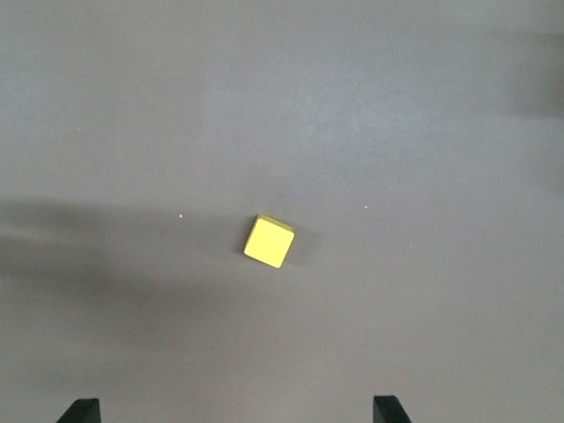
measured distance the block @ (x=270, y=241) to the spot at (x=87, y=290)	11 in
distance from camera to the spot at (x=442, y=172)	24 in
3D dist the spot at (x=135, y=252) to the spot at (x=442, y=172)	17 in
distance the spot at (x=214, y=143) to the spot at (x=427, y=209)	12 in
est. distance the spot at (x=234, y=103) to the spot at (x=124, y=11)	7 in
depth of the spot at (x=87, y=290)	25 in
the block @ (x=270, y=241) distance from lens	22 in
